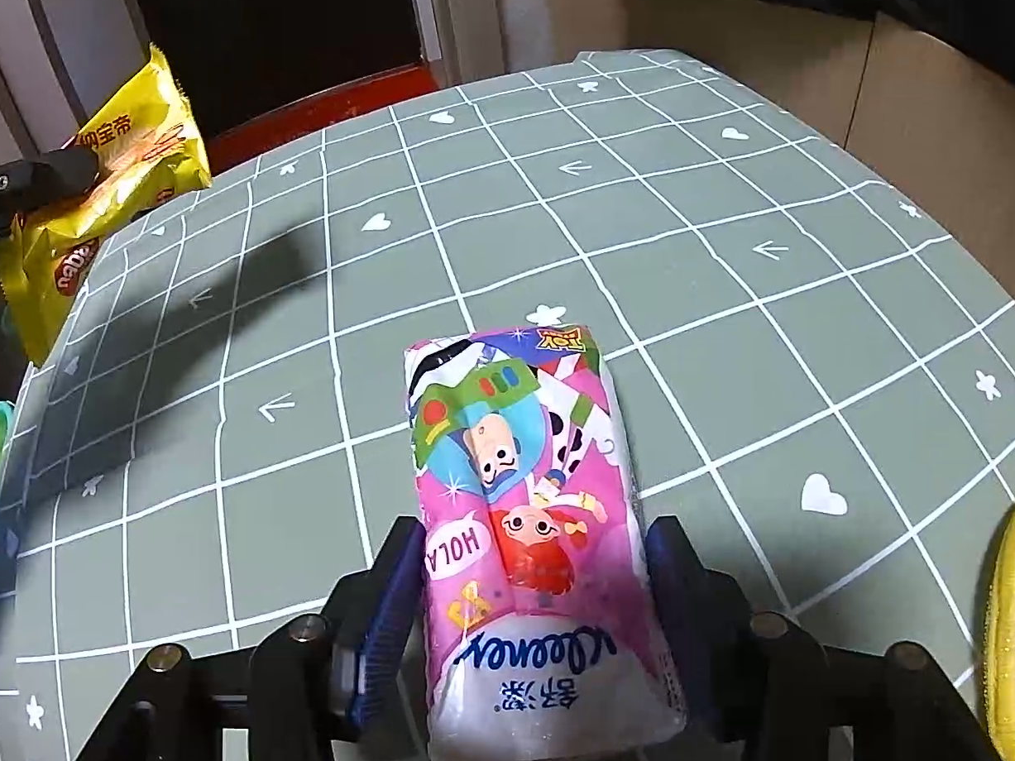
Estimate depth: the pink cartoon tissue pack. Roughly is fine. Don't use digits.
Nine centimetres
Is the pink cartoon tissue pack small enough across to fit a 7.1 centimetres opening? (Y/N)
Y
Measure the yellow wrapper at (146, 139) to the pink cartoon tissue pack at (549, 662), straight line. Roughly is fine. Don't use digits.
Twenty centimetres
